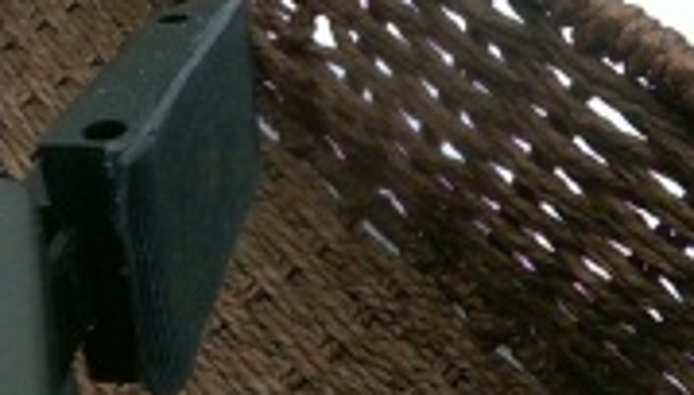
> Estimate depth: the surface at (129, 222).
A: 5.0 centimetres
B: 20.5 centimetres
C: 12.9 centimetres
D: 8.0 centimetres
D
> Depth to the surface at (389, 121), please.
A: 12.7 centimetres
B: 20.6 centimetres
B
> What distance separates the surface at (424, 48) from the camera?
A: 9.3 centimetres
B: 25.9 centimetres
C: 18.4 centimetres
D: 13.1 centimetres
C
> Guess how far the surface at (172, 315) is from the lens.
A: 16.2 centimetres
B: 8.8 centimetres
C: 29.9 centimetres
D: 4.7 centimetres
B
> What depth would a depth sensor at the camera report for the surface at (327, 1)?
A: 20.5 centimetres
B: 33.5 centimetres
A
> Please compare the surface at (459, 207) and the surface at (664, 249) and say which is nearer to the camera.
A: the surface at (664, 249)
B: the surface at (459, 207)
A
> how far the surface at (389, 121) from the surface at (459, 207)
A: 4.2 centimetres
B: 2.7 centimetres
B
